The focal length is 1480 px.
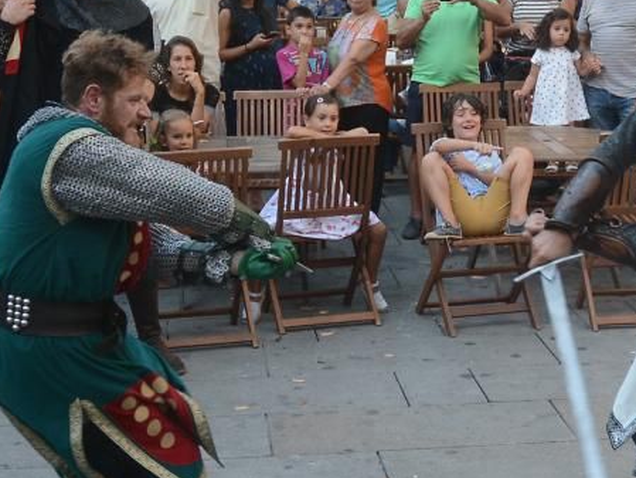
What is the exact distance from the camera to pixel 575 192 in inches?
154

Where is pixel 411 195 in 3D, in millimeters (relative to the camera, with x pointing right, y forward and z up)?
(583, 9247, 274)

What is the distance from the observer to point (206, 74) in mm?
8778

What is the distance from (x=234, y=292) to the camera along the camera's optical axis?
7.33m

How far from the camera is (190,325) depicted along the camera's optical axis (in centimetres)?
748

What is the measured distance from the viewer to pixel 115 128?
159 inches

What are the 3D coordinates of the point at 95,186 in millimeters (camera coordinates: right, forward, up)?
(-559, 3796, 132)

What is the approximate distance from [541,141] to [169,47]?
2.11 metres

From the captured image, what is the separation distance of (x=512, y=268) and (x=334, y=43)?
2.25m

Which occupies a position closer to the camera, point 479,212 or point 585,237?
point 585,237

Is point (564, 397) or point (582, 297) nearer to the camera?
point (564, 397)

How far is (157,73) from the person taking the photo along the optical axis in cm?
798

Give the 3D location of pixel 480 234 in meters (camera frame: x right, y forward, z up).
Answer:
(0.81, 7.35, 0.02)

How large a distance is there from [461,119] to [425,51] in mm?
1775

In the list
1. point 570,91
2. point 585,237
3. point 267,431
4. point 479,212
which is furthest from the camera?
point 570,91

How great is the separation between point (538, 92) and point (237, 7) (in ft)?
7.13

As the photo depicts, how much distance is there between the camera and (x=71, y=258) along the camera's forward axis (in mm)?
3932

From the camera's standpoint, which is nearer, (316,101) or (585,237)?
(585,237)

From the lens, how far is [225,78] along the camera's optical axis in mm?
9902

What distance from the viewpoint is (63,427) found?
13.2ft

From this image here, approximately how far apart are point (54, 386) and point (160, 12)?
4991mm

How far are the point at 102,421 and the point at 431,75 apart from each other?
5592 millimetres

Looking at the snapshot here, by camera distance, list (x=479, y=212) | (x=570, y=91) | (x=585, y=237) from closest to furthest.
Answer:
(x=585, y=237), (x=479, y=212), (x=570, y=91)
